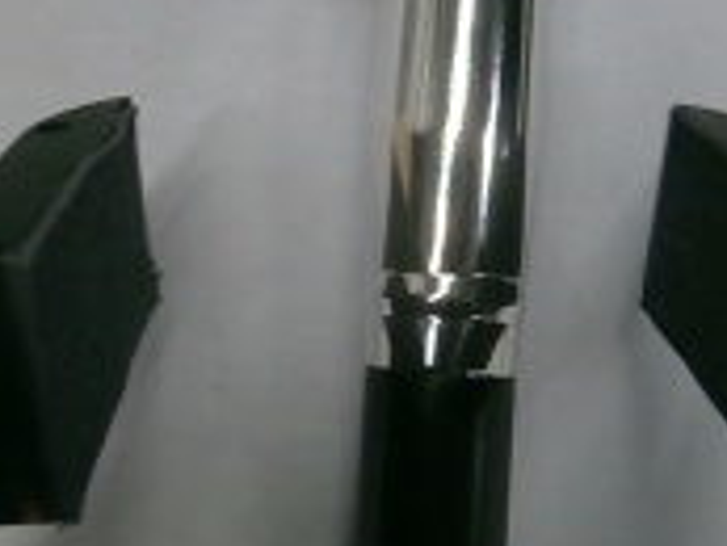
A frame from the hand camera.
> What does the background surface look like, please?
It is a plain, pale grey surface.
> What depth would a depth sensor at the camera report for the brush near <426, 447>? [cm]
9.5
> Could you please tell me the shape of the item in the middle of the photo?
It is long, straight and roughly cylindrical.
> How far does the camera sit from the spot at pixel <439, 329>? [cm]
9.6
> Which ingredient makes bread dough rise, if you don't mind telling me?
Usually yeast.
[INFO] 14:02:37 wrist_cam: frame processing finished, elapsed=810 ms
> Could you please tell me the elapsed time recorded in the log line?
The recorded elapsed time is 810 ms.
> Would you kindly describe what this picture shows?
A slim object with a shiny silver section and a black section lies on a light grey surface, with a dark gripper finger on either side.
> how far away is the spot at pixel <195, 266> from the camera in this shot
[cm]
11.2
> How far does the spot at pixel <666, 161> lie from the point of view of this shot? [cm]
9.9
